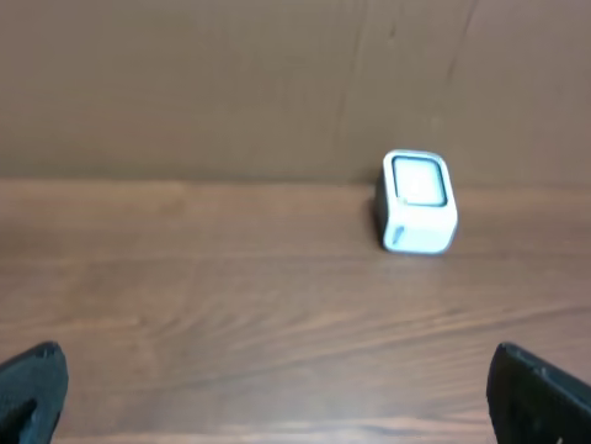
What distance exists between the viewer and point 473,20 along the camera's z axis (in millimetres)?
534

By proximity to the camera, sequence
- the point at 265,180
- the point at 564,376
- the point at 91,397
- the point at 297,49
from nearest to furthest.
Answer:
1. the point at 564,376
2. the point at 91,397
3. the point at 297,49
4. the point at 265,180

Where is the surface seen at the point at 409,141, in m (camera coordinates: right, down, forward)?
(0.178, -0.127, 0.643)

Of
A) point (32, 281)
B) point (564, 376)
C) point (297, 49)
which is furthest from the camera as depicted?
point (297, 49)

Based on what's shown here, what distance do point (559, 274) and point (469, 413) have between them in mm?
278

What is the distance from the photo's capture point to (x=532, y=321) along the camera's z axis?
19.33 inches

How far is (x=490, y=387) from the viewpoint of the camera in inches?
3.18

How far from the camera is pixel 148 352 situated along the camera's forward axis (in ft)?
1.297

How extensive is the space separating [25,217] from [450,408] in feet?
1.845

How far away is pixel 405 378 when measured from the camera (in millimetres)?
413

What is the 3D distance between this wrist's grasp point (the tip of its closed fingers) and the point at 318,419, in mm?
312

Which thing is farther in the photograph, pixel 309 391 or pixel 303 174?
pixel 303 174

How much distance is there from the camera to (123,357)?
388mm

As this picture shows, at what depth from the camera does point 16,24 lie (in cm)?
46.6

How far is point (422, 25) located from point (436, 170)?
0.626 feet

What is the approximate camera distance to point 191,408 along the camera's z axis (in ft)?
1.179

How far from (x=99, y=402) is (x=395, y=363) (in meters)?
0.293

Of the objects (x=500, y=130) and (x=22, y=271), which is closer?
(x=22, y=271)

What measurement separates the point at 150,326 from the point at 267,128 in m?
0.328

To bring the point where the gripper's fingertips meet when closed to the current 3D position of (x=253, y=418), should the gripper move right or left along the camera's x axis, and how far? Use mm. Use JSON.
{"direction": "left", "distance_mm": 32}

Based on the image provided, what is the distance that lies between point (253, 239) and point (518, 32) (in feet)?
1.488

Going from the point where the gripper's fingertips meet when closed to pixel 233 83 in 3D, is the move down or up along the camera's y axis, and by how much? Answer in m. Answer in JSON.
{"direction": "up", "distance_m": 0.225}

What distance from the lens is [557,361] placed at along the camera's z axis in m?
0.451

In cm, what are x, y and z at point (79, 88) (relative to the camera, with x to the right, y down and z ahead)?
(-29.4, -18.2, 52.4)

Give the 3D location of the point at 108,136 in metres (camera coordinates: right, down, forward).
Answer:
(-0.276, -0.127, 0.574)

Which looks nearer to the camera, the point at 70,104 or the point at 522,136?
the point at 70,104

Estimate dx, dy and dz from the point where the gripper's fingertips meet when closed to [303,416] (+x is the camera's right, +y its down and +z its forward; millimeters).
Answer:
(14, 145, 274)
